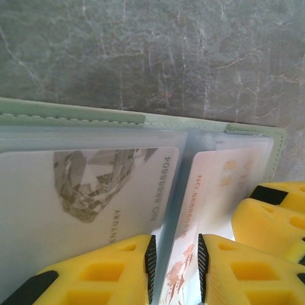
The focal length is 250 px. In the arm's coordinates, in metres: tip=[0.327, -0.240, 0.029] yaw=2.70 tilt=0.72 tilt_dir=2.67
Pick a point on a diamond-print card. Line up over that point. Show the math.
Diamond-print card: at (82, 191)
Where the gripper would land: (168, 238)
Offset right in the picture: about -0.027 m
Offset up in the picture: about 0.035 m
Picture right, in the arm's axes = (cos(yaw), sin(yaw)) = (cos(2.70), sin(2.70)) = (-0.904, 0.427)
Picture up, in the arm's axes = (-sin(yaw), cos(yaw)) = (-0.427, -0.904)
Move = offset right * picture right + offset up * picture up = -0.027 * (-0.904, 0.427) + 0.035 * (-0.427, -0.904) = (0.009, -0.043) m
Target = tip + move = (0.327, -0.240) + (0.009, -0.043) = (0.336, -0.283) m
Length of the move = sqrt(0.009^2 + (-0.043)^2) = 0.044 m
Lined up to begin with (within 0.02 m)? 0.044 >= 0.02, so no
